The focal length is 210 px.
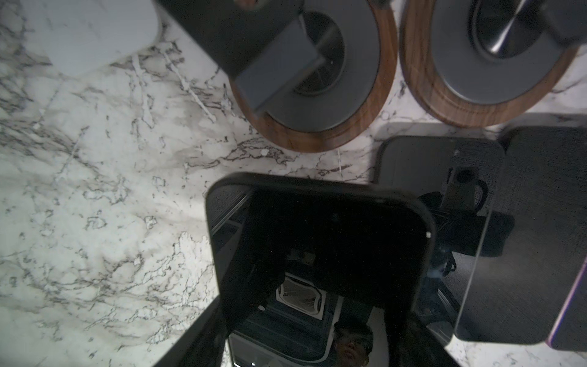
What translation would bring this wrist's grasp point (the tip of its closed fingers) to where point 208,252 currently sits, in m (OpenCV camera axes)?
(-0.066, -0.008, 0.054)

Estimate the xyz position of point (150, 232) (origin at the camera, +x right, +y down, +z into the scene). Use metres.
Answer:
(-0.107, 0.029, 0.144)

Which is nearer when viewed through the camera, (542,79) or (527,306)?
(542,79)

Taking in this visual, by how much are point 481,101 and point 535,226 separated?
0.09 metres

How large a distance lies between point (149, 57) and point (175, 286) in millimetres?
145

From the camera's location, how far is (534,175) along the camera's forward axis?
0.12 m

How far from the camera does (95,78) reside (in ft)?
0.40

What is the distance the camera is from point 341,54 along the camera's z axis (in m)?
0.10

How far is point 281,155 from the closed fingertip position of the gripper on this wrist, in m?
0.08

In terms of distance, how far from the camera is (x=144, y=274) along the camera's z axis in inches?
6.02

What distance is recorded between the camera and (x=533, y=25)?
100 mm

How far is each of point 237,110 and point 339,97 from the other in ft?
0.20

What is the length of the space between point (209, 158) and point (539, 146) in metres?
0.20

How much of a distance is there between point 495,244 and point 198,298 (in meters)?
0.21

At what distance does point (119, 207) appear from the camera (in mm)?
140

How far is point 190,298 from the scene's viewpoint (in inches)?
6.20

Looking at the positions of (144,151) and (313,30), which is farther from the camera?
(144,151)

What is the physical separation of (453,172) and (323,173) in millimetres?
77

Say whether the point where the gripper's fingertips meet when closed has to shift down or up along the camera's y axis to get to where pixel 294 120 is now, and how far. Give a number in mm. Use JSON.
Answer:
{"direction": "up", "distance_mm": 86}

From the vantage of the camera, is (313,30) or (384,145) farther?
(384,145)

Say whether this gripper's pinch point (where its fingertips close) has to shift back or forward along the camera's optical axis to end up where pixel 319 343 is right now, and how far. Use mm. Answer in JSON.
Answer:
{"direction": "back", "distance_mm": 29}

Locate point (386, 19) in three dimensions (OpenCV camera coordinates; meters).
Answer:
(0.043, -0.081, 0.105)

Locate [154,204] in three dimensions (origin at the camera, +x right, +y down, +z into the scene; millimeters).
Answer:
(-101, 10, 139)

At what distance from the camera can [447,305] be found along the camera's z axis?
0.479 feet

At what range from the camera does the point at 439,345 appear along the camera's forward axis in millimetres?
60
